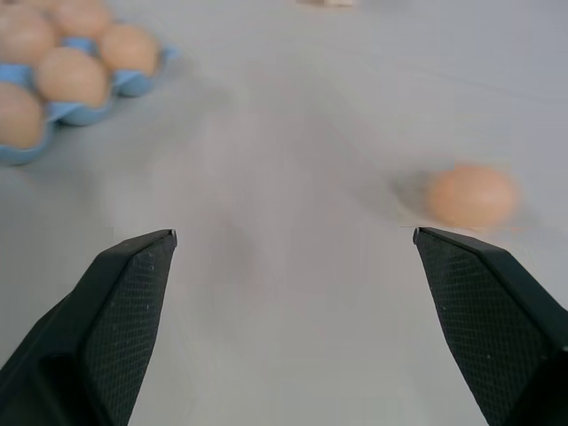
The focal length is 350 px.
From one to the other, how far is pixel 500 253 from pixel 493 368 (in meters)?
0.024

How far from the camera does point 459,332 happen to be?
79 millimetres

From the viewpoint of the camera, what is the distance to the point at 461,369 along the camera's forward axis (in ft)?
0.256

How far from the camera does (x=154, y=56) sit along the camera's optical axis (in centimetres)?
26.8

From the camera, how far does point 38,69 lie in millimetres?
238

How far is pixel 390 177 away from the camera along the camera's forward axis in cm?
24.8

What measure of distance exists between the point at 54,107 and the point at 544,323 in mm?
268

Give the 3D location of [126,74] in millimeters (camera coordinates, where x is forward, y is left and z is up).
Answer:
(254, 111, 99)

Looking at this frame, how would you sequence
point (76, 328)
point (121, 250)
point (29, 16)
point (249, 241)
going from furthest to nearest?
point (29, 16) → point (249, 241) → point (121, 250) → point (76, 328)

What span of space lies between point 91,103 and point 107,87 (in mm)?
17

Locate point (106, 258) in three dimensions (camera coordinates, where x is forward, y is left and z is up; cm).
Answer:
(7.4, 3.6, -1.0)

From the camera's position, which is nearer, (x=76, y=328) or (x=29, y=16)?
(x=76, y=328)

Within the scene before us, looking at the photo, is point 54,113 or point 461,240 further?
point 54,113

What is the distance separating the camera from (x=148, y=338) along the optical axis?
82 mm

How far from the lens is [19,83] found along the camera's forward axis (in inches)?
9.34

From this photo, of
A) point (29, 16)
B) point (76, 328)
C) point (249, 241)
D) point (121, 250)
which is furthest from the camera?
point (29, 16)

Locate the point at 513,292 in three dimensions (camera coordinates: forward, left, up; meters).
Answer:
(0.064, -0.044, -0.015)

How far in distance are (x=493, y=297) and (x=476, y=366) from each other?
1.6cm

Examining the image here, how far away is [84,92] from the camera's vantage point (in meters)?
0.236

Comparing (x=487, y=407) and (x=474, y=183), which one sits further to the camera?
(x=474, y=183)

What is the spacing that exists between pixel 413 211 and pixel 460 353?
0.157 meters

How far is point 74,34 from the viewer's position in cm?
27.0
